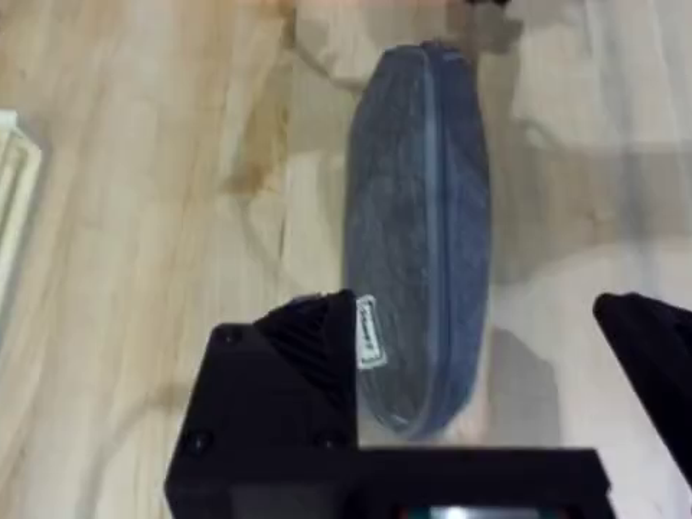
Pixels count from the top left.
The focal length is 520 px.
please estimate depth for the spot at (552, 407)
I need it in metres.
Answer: 0.315 m
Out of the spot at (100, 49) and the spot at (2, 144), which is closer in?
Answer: the spot at (2, 144)
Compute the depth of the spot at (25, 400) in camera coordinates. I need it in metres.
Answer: 0.312 m
